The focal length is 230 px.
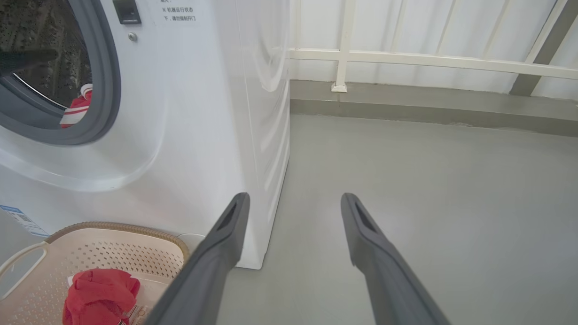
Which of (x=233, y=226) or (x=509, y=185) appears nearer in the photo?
(x=233, y=226)

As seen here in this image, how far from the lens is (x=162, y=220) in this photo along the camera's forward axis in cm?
39.2

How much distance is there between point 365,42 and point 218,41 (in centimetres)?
102.1

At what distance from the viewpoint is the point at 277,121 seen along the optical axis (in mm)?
509

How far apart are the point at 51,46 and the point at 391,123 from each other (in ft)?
3.615

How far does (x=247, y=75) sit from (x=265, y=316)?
0.410 m

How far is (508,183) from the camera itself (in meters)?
0.706

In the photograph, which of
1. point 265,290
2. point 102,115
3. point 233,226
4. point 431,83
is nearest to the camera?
point 233,226

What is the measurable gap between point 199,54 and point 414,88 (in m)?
1.182

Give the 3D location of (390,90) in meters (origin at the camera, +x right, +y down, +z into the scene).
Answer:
(0.476, -0.336, 1.116)

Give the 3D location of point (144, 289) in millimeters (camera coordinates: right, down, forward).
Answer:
(-295, 257, 441)

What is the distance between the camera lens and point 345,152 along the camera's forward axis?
859 mm

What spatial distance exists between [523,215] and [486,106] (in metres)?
0.588

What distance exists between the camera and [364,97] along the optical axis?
1055 mm

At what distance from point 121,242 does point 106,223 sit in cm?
4.8

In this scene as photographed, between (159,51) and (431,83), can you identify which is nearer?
(159,51)

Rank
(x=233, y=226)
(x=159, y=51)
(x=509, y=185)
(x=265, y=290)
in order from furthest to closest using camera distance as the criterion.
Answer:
(x=509, y=185) → (x=265, y=290) → (x=159, y=51) → (x=233, y=226)

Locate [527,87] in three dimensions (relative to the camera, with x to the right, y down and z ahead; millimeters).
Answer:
(1120, -354, 1068)

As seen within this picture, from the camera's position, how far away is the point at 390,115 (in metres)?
1.026

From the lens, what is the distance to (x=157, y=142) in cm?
29.8

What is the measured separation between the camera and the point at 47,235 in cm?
51.1

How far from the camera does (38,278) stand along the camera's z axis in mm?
360

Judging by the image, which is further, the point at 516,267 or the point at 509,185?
the point at 509,185
